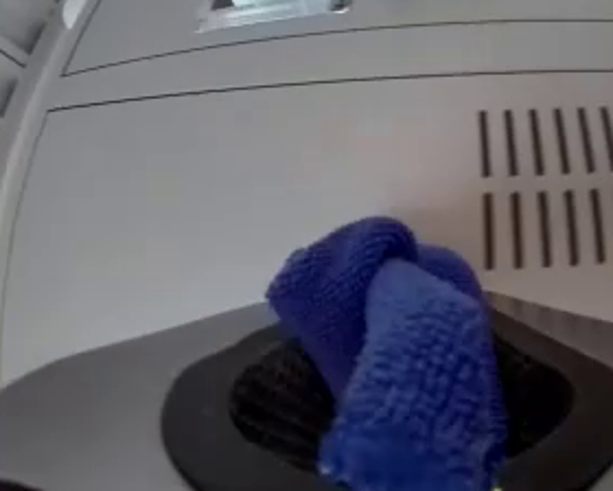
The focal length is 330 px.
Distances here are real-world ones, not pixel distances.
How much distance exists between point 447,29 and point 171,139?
158 millimetres

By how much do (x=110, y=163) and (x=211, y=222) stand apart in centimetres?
9.1

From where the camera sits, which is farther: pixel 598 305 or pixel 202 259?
pixel 202 259

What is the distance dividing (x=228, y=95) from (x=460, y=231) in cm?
13.5

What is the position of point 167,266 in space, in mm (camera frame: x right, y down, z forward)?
(-68, 12, 169)

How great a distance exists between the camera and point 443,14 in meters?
0.12

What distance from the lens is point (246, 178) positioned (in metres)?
0.16

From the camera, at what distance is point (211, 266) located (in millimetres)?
159

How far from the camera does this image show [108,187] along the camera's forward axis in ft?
0.64

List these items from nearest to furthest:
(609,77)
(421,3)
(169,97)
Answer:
(609,77) → (421,3) → (169,97)

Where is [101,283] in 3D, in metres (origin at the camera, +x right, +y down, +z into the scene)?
(-0.114, 0.026, 0.187)

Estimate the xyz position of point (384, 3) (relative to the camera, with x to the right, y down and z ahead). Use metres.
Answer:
(0.036, -0.124, 0.137)

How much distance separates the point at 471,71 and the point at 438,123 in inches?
1.22

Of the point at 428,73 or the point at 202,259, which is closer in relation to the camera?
the point at 428,73

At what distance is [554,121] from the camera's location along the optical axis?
0.10 meters

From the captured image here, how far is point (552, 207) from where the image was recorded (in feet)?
0.34

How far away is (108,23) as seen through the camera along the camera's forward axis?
9.02 inches

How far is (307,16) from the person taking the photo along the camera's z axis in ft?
0.50

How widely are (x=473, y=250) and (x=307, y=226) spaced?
2.67 inches

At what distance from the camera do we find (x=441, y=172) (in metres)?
0.12

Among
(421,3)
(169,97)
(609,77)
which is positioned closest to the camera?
(609,77)

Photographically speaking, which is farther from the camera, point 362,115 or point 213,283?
point 213,283

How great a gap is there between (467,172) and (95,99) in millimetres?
249
